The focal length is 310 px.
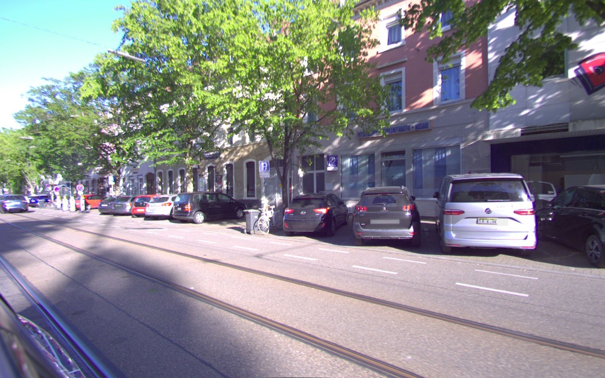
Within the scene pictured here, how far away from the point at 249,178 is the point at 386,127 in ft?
35.7

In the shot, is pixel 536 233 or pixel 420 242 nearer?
pixel 536 233

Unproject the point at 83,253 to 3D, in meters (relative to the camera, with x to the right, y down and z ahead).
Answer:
(-5.40, 1.60, 7.94)

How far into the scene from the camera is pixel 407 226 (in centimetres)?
806

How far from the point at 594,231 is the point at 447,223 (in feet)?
9.08

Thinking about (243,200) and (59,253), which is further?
(243,200)

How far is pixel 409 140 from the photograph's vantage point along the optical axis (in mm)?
14673

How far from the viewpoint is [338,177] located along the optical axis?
17307 mm

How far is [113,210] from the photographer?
22.0 m

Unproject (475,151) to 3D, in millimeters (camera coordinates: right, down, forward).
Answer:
(7298, -1449, 12883)

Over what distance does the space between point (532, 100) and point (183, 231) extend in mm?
14368

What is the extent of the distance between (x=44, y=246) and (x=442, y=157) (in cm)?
1479

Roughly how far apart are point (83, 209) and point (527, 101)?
31.6m

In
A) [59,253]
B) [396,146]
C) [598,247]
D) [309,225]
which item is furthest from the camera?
[396,146]

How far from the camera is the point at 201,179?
26.5 meters

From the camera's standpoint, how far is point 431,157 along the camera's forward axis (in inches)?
561

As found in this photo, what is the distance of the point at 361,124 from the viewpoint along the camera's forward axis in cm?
1426

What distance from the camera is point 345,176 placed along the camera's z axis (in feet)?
56.3

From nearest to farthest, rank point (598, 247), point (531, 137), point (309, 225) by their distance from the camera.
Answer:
point (598, 247)
point (309, 225)
point (531, 137)

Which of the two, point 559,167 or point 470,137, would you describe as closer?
point 470,137

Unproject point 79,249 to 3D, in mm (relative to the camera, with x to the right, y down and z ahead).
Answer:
(-5994, 1628, 8633)

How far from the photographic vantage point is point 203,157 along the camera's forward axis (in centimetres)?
2224

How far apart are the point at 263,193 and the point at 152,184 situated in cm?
1751
